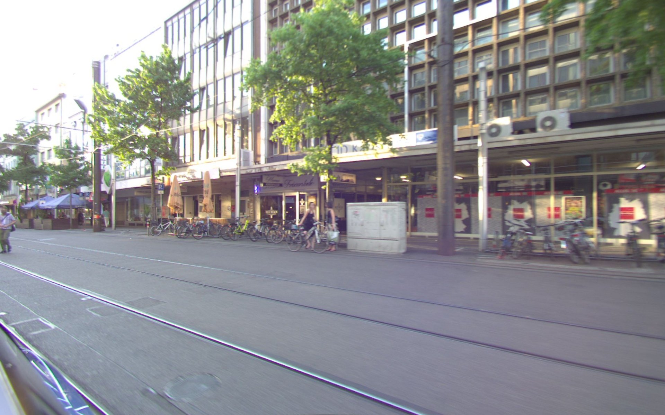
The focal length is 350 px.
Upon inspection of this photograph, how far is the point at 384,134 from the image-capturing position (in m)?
14.2

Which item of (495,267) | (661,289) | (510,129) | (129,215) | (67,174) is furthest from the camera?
(129,215)

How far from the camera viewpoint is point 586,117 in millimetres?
11631

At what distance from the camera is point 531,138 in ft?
36.4

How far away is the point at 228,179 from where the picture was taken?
21.5 metres

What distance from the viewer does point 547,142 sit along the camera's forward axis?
11.1 m

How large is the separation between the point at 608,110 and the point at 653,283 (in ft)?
23.9

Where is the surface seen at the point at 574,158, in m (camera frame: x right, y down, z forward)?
(10.27, -1.94, 14.35)

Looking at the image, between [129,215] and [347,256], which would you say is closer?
[347,256]

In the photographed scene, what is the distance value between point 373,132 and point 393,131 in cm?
86

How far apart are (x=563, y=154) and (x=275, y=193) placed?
14639 millimetres

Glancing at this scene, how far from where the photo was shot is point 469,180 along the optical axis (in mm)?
14422

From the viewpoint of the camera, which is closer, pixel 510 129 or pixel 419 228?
pixel 510 129

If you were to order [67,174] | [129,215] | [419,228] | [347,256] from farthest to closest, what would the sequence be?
[129,215]
[67,174]
[419,228]
[347,256]

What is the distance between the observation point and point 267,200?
2241cm

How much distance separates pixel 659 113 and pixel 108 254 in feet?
64.4

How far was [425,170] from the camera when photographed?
59.3 feet

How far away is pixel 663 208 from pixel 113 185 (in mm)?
34126

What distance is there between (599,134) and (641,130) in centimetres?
93

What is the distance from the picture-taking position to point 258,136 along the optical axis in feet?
72.1

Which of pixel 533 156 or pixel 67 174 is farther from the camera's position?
pixel 67 174

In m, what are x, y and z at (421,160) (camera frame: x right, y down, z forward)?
(3.99, -1.88, 14.59)

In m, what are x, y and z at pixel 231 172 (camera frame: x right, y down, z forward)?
(-5.38, -1.85, 19.44)
